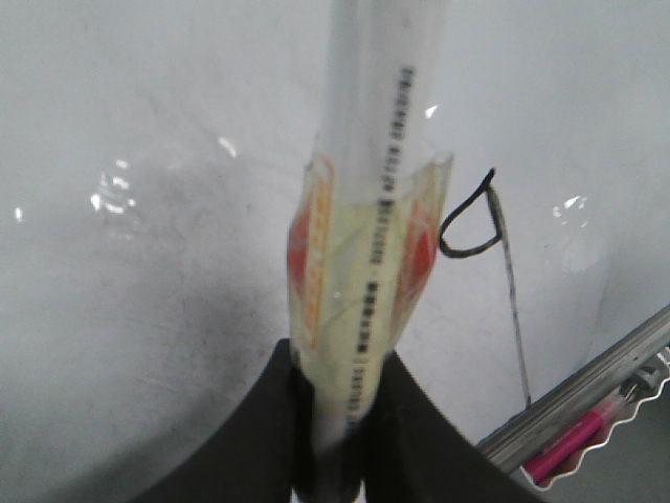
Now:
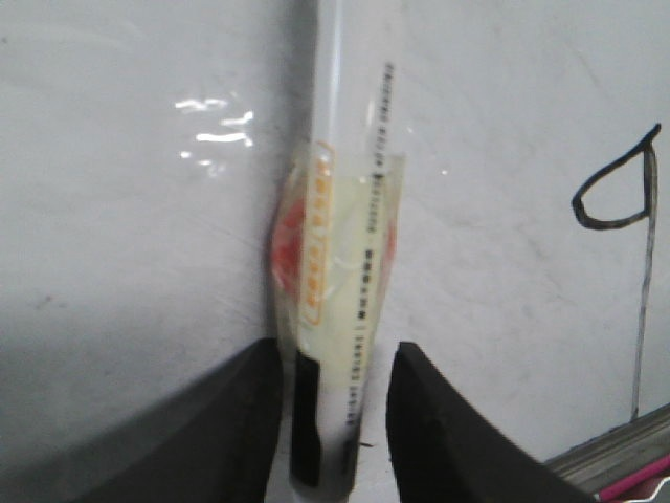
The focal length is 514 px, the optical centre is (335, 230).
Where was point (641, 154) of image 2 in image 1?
[484, 193]
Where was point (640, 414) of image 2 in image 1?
[532, 401]
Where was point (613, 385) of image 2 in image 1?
[504, 380]
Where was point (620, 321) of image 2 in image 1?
[497, 327]
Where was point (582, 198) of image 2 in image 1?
[443, 236]
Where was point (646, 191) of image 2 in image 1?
[495, 220]
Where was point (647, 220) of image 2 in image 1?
[501, 243]
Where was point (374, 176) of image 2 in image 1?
moved
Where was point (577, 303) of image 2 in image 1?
[458, 319]
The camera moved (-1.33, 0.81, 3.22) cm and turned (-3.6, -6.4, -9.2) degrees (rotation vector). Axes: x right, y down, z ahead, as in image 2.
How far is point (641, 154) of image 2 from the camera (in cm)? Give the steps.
In image 1: (484, 193)
Lens distortion: small
Corrected for the turn = (484, 193) rotated by (3.6, 6.4, 9.2) degrees = (556, 189)
Parallax in x = 556 - 641 = -85 px
Pixels from centre = 556 - 335 = 221 px
Depth = (focal length * move right - pixels from centre * move ahead) / parallax = (514 * (-1.33) - 221 * 3.22) / (-85) = (-683.62 - 711.62) / (-85) = -1395.24 / (-85) = 16.4 cm
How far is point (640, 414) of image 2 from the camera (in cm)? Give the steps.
In image 1: (532, 401)
Lens distortion: small
Corrected for the turn = (532, 401) rotated by (3.6, 6.4, 9.2) degrees = (567, 408)
Parallax in x = 567 - 640 = -73 px
Pixels from centre = 567 - 335 = 232 px
Depth = (focal length * move right - pixels from centre * move ahead) / parallax = (514 * (-1.33) - 232 * 3.22) / (-73) = (-683.62 - 747.04) / (-73) = -1430.66 / (-73) = 19.6 cm
